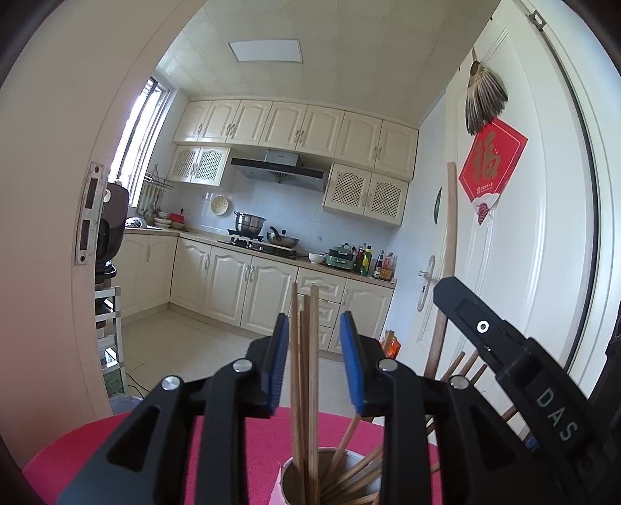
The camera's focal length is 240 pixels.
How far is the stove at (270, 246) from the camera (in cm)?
243.5
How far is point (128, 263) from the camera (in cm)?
151.6
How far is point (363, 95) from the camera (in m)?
1.797
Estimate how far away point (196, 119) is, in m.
2.256
